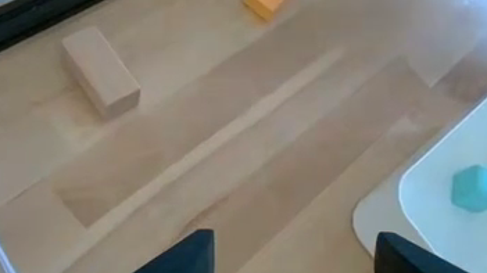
1. If this photo were flipped horizontally, would the teal block @ (477, 183) appear on the left or right side of the gripper?
left
2. If this picture were projected onto a translucent screen, which side would the teal block @ (477, 183) be on for someone watching from behind it: right or left?
left
